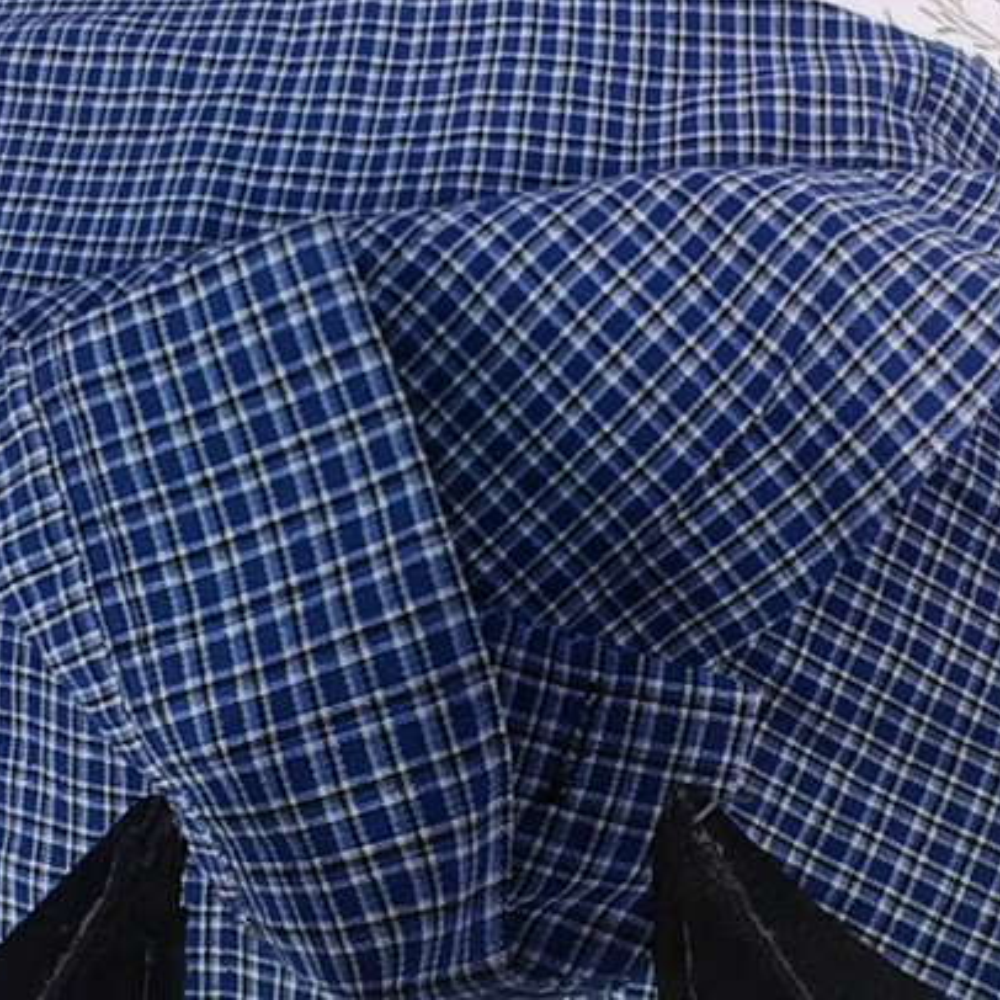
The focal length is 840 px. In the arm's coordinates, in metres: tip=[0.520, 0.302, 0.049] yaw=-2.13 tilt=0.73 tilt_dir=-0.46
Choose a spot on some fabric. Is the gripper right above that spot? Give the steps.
Fabric: at (370, 378)
Spot straight below the gripper: (423, 817)
Offset right in the picture ≈ -0.005 m
Offset up in the picture ≈ 0.059 m
Picture right, in the arm's axes = (cos(yaw), sin(yaw)) = (cos(-2.13), sin(-2.13)) = (-0.531, -0.848)
Picture up, in the arm's axes = (-sin(yaw), cos(yaw)) = (0.848, -0.531)
Move = offset right * picture right + offset up * picture up = -0.005 * (-0.531, -0.848) + 0.059 * (0.848, -0.531) = (0.053, -0.027) m
Target = tip + move = (0.520, 0.302) + (0.053, -0.027) = (0.573, 0.275) m
Distance to move = sqrt(0.053^2 + (-0.027)^2) = 0.059 m
Lined up (within 0.02 m)? 0.059 >= 0.02, so no
